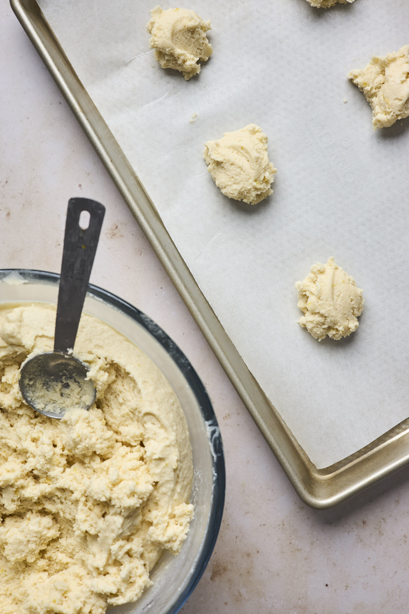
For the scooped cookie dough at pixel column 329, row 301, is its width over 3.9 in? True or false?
False.

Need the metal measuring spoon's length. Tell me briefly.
I'd put the metal measuring spoon at 5 in.

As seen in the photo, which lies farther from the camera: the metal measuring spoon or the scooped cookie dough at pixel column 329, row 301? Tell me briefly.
The scooped cookie dough, it's more distant.

